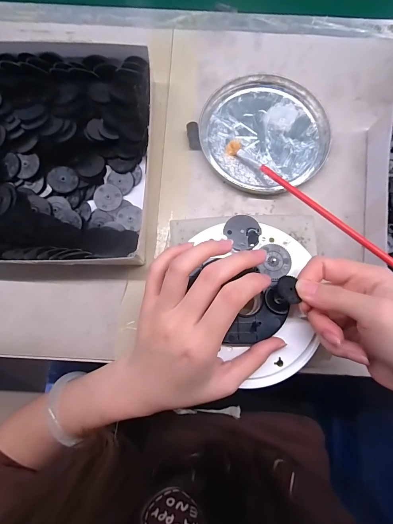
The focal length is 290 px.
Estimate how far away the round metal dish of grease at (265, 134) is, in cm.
29.2
